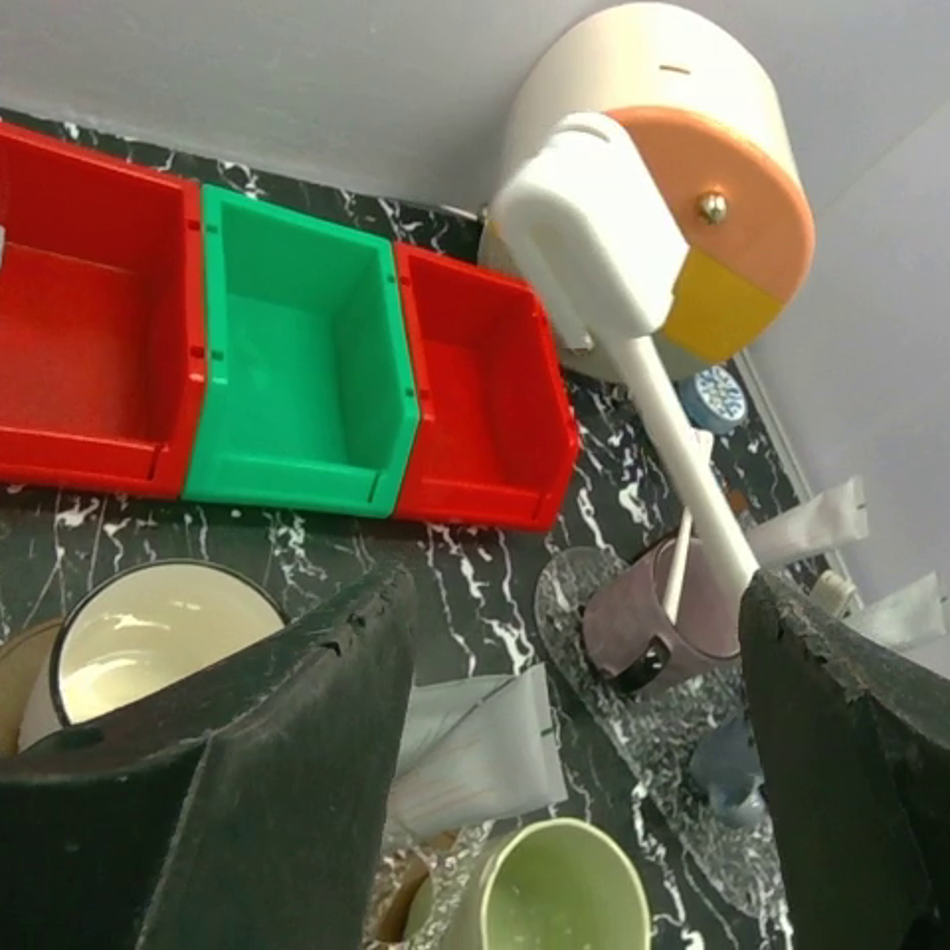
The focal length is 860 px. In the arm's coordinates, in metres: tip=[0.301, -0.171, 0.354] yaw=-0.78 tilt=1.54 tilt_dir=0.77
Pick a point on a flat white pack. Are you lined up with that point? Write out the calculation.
Flat white pack: at (481, 749)
Spot straight below the gripper: (118, 910)
Gap right in the picture ≈ 0.082 m
Gap up in the picture ≈ 0.043 m
Picture right, in the arm's axes = (cos(yaw), sin(yaw)) = (cos(-0.78), sin(-0.78)) = (0.711, -0.703)
Picture up, in the arm's axes = (-sin(yaw), cos(yaw)) = (0.703, 0.711)
Move = gap right × picture right + gap up × picture up = 0.082 × (0.711, -0.703) + 0.043 × (0.703, 0.711) = (0.089, -0.027) m
New position = tip + move = (0.301, -0.171) + (0.089, -0.027) = (0.390, -0.198) m
Length of the move = √(0.089² + (-0.027)²) = 0.093 m
Lined up (within 0.02 m)? 0.093 ≥ 0.02, so no
